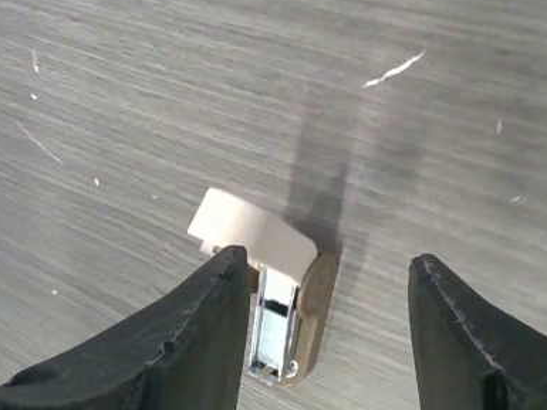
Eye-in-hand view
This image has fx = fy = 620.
distance from camera to pixel (145,348): 8.9 cm
farther from lens, pixel (466,70) or pixel (145,129): pixel (145,129)
depth at pixel (495,88): 19.4 cm
